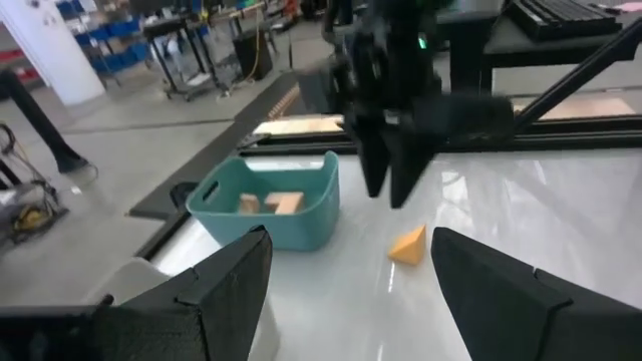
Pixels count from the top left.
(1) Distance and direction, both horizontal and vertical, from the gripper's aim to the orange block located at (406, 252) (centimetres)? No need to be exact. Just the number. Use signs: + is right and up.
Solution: 9, -16
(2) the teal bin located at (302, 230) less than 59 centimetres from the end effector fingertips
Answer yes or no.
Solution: yes
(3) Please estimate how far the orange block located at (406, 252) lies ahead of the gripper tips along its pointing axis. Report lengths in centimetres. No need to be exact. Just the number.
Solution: 25
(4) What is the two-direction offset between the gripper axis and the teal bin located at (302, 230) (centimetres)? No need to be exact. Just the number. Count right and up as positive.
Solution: -4, -15
